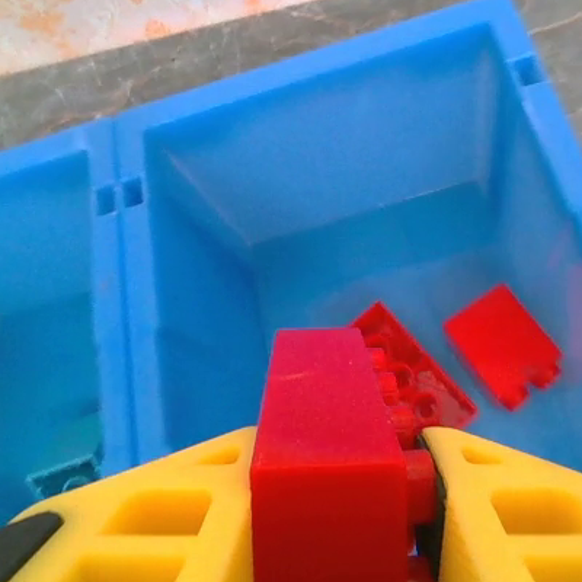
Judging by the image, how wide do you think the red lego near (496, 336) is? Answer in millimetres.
Approx. 32 mm
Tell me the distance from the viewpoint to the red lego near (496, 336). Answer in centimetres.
Approx. 23.3 cm
